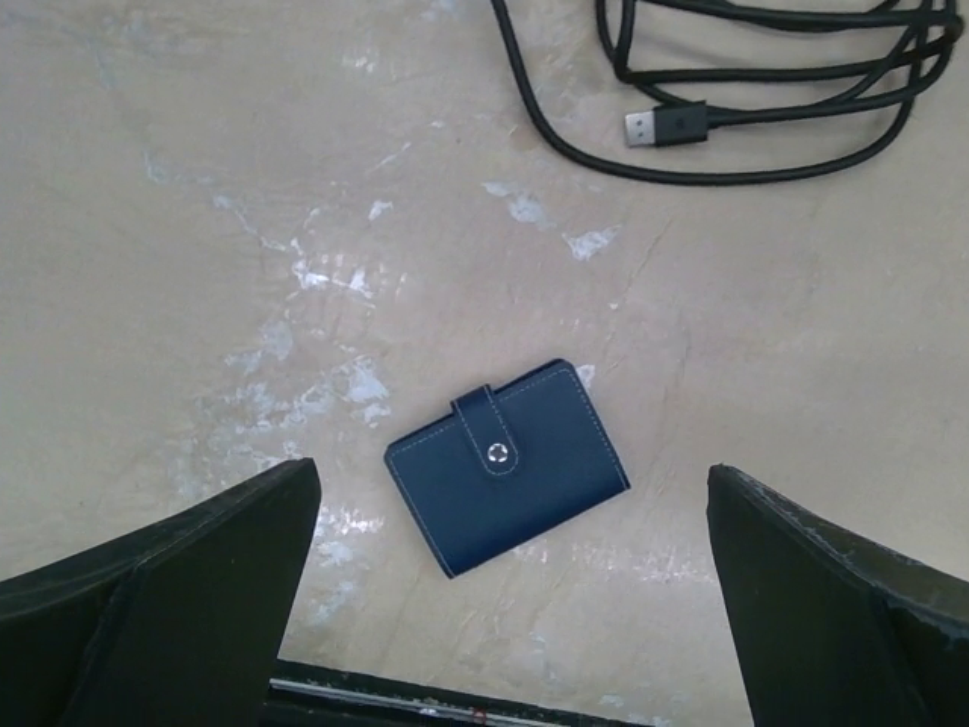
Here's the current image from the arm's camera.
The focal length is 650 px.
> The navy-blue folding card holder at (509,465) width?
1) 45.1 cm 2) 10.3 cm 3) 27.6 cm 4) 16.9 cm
2
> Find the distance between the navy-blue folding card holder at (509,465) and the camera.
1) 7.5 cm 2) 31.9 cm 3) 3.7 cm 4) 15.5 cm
2
